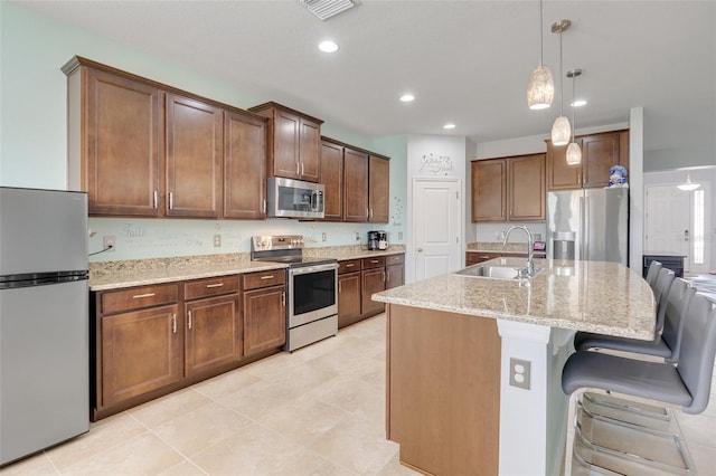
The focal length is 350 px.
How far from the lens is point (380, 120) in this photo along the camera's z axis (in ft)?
15.3

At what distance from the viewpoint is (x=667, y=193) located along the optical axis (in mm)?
8844

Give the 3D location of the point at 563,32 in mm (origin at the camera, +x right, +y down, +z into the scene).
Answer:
(1492, -1492, 2527)

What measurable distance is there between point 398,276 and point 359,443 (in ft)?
11.0

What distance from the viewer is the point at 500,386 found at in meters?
1.47

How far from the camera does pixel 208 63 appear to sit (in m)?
3.02

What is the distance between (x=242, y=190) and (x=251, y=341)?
4.58ft

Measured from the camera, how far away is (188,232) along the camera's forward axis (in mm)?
3195

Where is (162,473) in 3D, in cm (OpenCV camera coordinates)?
(-99, 120, 177)

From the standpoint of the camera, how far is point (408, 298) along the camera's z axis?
1583 mm

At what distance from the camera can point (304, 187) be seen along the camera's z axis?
12.7 ft

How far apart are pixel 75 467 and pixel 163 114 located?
2353 millimetres

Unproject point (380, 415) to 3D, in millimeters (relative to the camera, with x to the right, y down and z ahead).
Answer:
(153, 1183, 2320)

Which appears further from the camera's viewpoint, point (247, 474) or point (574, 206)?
point (574, 206)

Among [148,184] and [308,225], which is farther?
[308,225]

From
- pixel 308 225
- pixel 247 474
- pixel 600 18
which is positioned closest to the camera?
pixel 247 474

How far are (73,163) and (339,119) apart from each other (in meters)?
3.00

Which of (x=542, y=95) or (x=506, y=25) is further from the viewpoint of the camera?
(x=506, y=25)

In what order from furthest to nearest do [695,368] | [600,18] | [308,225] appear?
[308,225]
[600,18]
[695,368]

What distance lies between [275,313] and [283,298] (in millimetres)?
157

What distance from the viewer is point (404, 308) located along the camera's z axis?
1.74 meters

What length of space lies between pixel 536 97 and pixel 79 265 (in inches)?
109

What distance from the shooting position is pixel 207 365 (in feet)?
9.14
